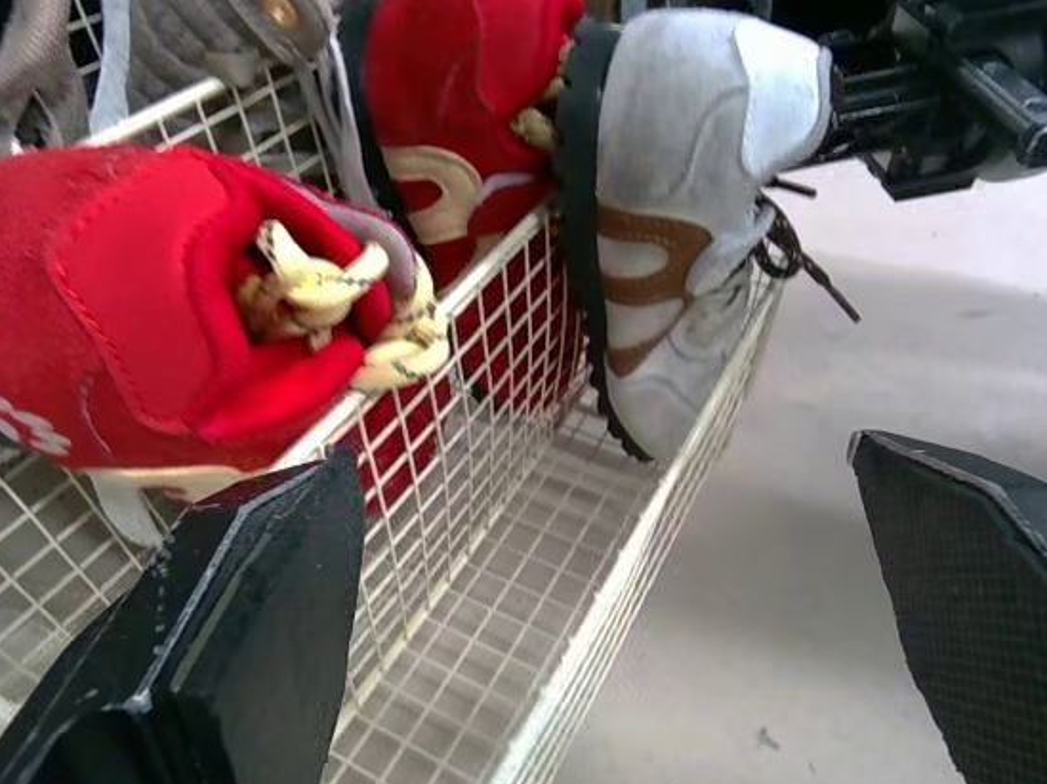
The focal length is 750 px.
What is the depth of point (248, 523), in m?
0.072
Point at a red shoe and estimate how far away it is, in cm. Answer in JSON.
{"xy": [84, 273], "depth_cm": 11.8}
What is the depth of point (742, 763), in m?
0.242
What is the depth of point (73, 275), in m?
0.118
